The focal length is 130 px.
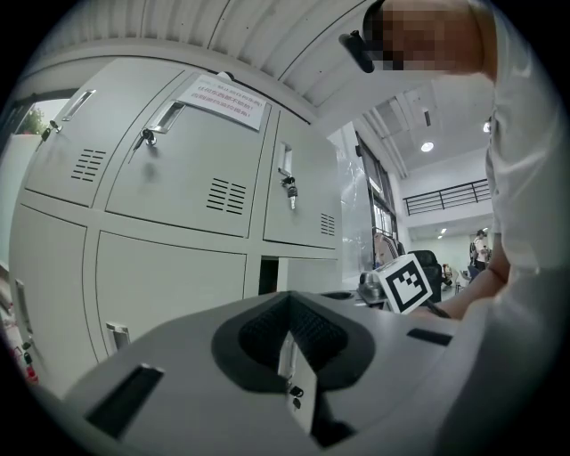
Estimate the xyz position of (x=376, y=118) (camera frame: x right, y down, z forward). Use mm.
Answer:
(2503, -3060, 2695)

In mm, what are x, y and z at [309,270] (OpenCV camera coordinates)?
(59, 108, 329)

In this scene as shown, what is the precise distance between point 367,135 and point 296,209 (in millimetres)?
4518

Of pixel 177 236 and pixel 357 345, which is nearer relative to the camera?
pixel 357 345

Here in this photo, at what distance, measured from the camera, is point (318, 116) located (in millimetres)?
1108

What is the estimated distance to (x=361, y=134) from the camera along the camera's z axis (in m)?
3.152

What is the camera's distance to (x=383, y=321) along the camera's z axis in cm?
4.8

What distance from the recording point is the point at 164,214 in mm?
171

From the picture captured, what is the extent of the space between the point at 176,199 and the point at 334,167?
1.638ft

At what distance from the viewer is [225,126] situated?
24.7 cm

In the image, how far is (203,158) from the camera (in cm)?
21.6

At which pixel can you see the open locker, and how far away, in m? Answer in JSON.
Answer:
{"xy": [268, 274], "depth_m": 0.279}

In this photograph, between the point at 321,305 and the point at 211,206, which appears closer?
the point at 321,305

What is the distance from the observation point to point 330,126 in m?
1.130

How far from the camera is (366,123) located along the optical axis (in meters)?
2.894

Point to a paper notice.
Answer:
[223, 98]

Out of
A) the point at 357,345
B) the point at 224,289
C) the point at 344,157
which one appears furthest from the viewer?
the point at 344,157

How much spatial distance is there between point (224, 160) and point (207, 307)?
0.275 m

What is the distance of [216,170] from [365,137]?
464.1cm
